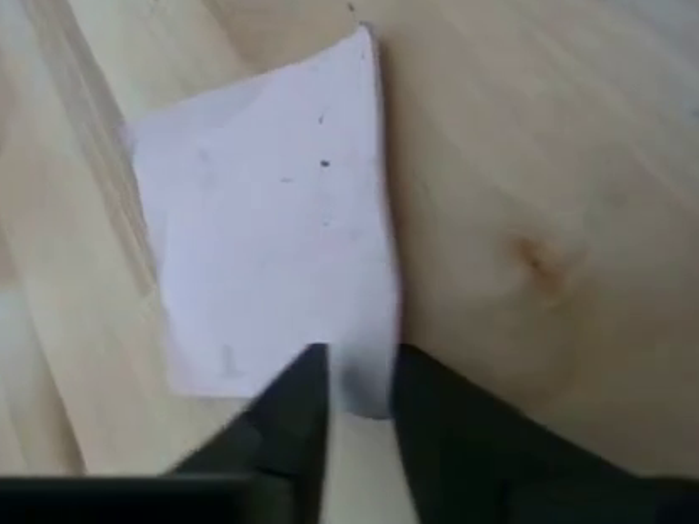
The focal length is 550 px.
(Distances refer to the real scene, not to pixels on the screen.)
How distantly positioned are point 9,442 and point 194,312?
14.2 cm

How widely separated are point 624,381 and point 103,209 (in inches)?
5.55

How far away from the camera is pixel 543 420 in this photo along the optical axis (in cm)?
8.7

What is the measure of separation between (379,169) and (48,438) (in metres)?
0.17

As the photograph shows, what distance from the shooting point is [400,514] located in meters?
0.10

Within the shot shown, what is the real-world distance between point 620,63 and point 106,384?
15.5cm

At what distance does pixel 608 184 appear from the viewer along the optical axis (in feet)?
0.26

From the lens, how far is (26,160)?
0.614 ft

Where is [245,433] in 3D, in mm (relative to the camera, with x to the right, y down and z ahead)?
(-13, 22, 67)

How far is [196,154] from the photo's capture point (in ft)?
0.42

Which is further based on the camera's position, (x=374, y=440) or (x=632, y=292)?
(x=374, y=440)

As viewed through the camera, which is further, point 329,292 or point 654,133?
point 329,292

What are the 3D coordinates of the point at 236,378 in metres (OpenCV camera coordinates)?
(-0.027, 0.027, 0.125)

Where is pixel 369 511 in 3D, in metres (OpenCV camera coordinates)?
(0.004, 0.049, 0.107)

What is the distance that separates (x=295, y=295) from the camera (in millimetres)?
112

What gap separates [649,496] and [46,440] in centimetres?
20.7

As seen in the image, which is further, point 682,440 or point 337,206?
point 337,206

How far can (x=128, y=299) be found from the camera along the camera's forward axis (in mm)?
153

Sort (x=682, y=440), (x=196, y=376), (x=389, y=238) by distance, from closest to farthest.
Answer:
(x=682, y=440), (x=389, y=238), (x=196, y=376)

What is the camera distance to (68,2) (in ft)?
0.54

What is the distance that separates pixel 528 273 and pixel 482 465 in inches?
1.38

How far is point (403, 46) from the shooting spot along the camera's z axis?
0.322 feet

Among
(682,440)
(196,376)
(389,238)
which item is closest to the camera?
(682,440)
